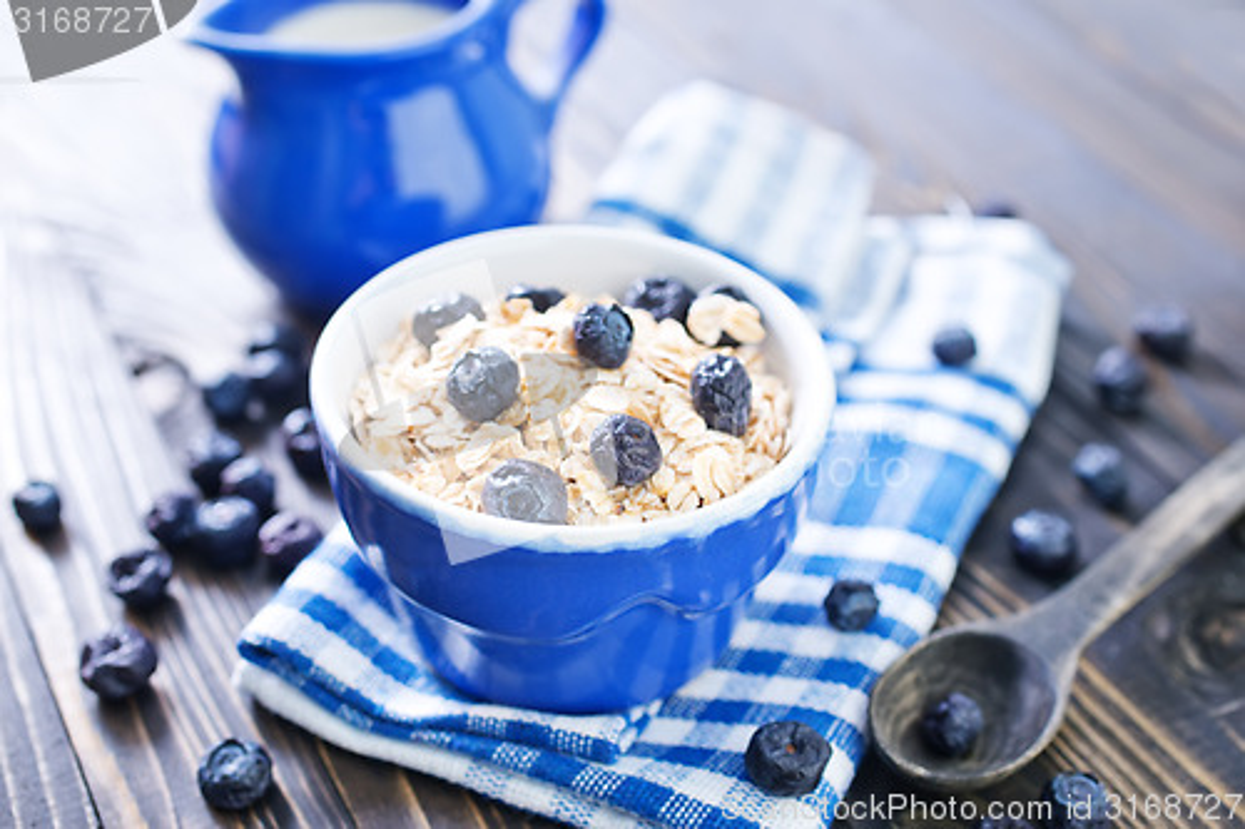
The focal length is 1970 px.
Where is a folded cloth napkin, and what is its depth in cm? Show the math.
Position in the image: (850, 531)
Opposite edges: (469, 785), (984, 225)
Apparent size = √((984 - 469)² + (785 - 225)²) = 761 px
Real size ≈ 17.2 cm
Distance = focal length · real size / apparent size = 1970 · 17.2 / 761 = 44.5 cm
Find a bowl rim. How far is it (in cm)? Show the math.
Position in the image: (628, 529)
Opposite edges: (314, 399), (832, 399)
Apparent size = 832 - 314 = 518 px
Real size ≈ 9.7 cm
Distance = focal length · real size / apparent size = 1970 · 9.7 / 518 = 36.9 cm
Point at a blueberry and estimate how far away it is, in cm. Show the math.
Position in the image: (785, 758)
Opposite edges: (745, 760), (830, 753)
Apparent size = √((830 - 745)² + (760 - 753)²) = 85 px
Real size ≈ 1.6 cm
Distance = focal length · real size / apparent size = 1970 · 1.6 / 85 = 37.1 cm
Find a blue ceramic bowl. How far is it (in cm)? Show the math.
Position in the image: (571, 571)
Opposite edges: (441, 247), (661, 695)
Apparent size = √((661 - 441)² + (695 - 247)²) = 499 px
Real size ≈ 9.4 cm
Distance = focal length · real size / apparent size = 1970 · 9.4 / 499 = 37.1 cm
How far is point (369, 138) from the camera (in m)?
0.466
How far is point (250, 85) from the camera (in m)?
0.465
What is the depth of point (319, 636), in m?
0.409
